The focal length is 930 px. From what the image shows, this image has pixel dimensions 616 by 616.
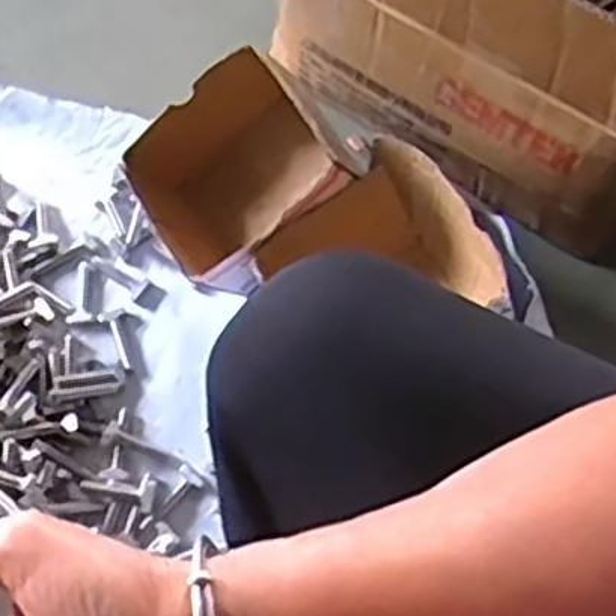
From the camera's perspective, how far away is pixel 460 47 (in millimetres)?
664

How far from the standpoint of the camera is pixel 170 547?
68.8 centimetres

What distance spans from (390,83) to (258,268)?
0.194 m

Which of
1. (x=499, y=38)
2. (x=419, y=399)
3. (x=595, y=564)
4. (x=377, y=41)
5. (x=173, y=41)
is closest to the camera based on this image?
(x=595, y=564)

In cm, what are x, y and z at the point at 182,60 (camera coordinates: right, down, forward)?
(-11.9, -23.5, 87.3)

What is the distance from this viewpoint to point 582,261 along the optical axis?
782 mm

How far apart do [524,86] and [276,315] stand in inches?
13.77

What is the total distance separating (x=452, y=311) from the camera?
40.7cm

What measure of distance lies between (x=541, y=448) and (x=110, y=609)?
151mm

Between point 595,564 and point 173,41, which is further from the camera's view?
point 173,41

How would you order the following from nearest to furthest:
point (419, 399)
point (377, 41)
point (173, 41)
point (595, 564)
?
point (595, 564), point (419, 399), point (377, 41), point (173, 41)

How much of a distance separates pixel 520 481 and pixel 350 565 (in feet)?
0.208

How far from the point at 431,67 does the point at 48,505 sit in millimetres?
424

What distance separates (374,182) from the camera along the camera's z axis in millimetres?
703

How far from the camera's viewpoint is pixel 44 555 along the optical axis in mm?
308

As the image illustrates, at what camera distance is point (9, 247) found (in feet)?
2.576

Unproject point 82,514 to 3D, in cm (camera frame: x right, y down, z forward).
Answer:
(-16.0, 14.5, 69.6)

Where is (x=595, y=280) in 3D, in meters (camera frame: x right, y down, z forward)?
(0.242, -0.023, 0.776)

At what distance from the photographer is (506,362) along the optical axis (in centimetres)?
40.6

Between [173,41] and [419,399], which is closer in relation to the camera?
[419,399]

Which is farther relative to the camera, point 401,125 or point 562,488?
point 401,125

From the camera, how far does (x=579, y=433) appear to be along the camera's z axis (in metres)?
0.326

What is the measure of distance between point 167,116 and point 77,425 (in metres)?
0.247
